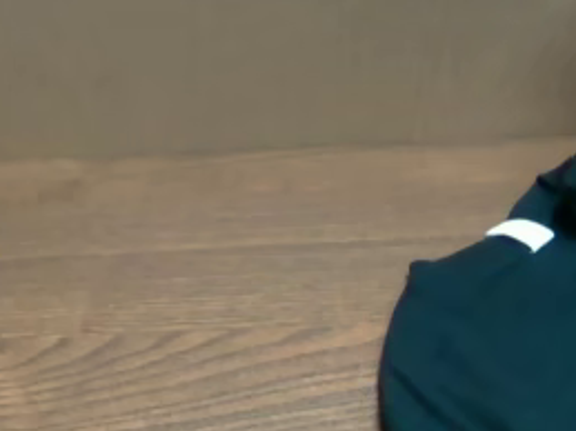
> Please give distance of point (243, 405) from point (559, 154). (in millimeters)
around 401 millimeters
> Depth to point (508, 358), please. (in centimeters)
around 38.6 centimeters
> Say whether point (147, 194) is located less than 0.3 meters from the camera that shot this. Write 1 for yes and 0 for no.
0
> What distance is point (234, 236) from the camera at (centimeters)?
around 49.2 centimeters
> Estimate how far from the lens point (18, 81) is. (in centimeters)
around 55.7 centimeters
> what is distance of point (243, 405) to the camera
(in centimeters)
around 34.7 centimeters
